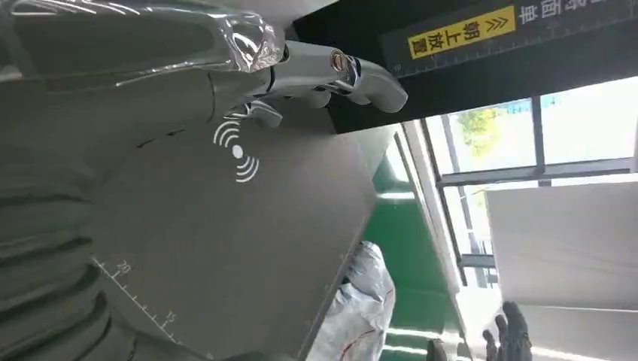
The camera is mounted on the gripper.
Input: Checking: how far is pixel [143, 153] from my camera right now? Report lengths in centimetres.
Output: 21.5 cm.
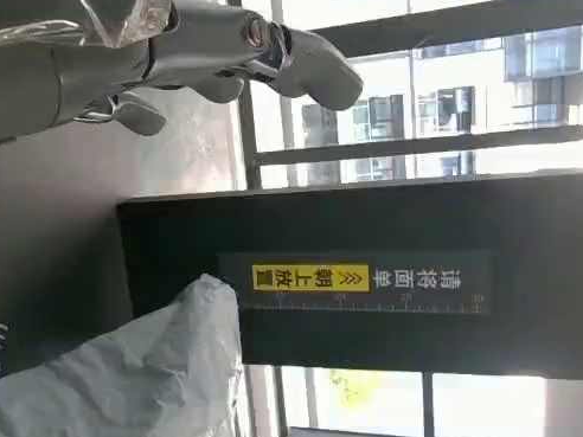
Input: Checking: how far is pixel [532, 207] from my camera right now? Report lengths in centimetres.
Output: 38.4 cm.
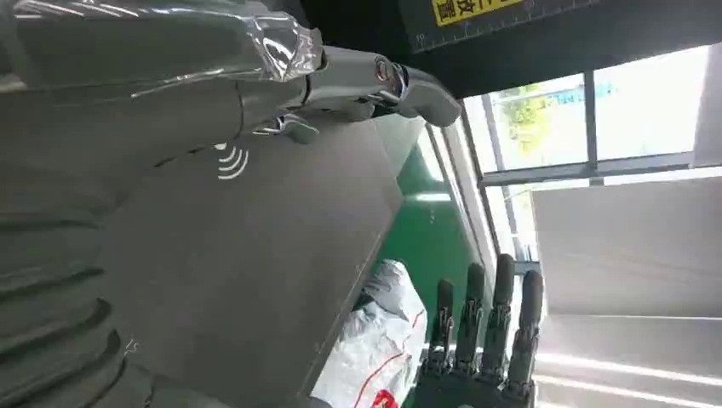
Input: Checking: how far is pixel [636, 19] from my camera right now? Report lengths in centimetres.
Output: 26.4 cm.
